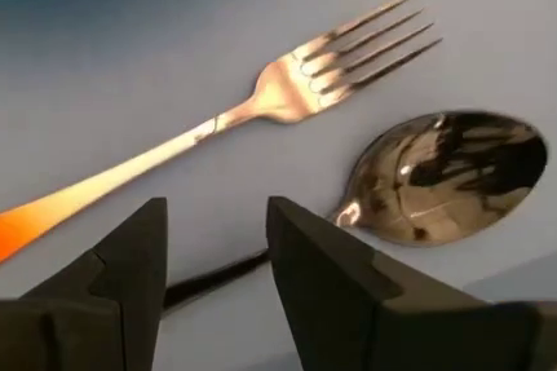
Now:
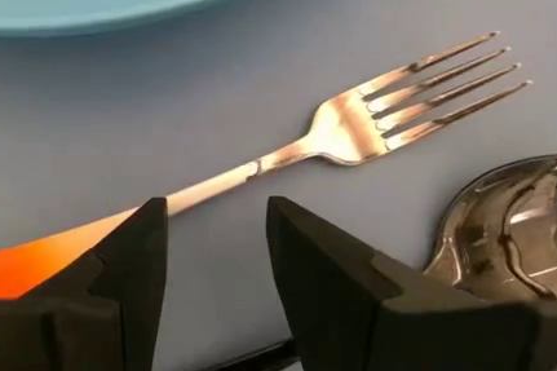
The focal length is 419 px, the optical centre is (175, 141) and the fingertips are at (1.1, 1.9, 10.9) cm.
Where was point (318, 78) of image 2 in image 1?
[261, 42]
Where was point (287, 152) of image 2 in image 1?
[238, 112]
